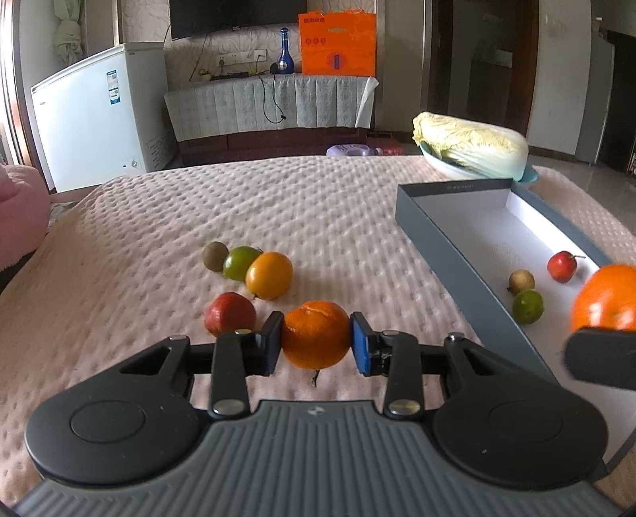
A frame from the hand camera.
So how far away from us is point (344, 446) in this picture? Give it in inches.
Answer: ~1.9 inches.
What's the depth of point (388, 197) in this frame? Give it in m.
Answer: ~0.356 meters.
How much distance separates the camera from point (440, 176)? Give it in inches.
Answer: ~16.0 inches.
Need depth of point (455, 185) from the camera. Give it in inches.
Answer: ~11.8 inches.
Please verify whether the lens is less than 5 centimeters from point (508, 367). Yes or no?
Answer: No.
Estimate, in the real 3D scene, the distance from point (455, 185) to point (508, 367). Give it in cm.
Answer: ~27.2 centimeters.
